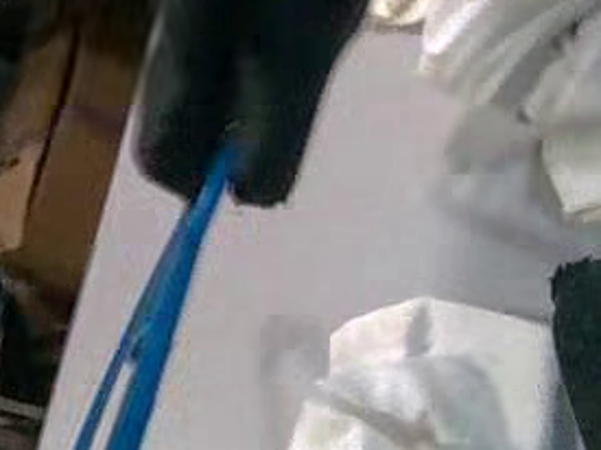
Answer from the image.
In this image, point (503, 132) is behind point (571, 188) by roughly 6.4 centimetres.
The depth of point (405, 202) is 39.8 centimetres.
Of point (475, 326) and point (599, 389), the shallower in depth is point (599, 389).
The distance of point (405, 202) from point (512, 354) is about 10.3 centimetres.
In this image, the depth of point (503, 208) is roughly 35.0 centimetres.
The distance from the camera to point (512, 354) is 31.4 centimetres.
